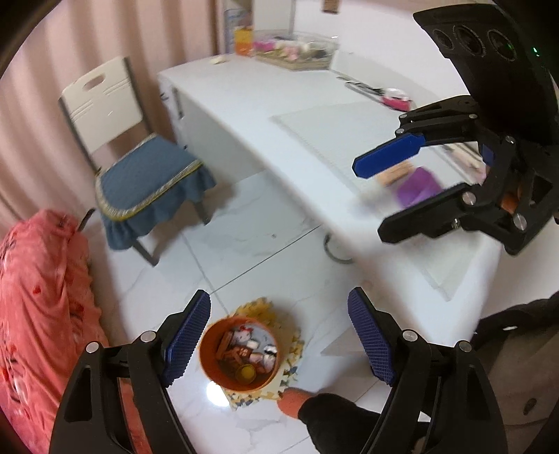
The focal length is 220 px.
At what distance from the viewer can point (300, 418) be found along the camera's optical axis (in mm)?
583

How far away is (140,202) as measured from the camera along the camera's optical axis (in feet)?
2.148

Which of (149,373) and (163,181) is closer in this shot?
(149,373)

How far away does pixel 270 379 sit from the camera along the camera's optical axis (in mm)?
476

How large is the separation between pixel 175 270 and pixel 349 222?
36.27 inches

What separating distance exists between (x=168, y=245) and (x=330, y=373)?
38.63 inches

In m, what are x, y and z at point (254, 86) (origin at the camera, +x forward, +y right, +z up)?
(0.479, -0.063, 0.421)

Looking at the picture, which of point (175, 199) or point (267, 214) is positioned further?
point (267, 214)

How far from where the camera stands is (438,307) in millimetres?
199

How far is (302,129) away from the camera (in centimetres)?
35.7

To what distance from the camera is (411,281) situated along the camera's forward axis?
21.7cm

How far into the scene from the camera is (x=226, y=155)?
3.387ft

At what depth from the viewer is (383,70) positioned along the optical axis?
1.579 feet

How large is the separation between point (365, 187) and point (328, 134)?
13.8cm

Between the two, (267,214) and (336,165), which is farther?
(267,214)

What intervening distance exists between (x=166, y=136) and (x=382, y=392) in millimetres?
1792

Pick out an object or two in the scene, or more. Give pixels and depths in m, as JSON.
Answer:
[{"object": "bench", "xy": [280, 115], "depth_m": 0.384}, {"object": "orange bin", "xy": [239, 353], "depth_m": 0.680}]

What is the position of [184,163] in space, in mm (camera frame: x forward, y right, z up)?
(737, -356, 294)
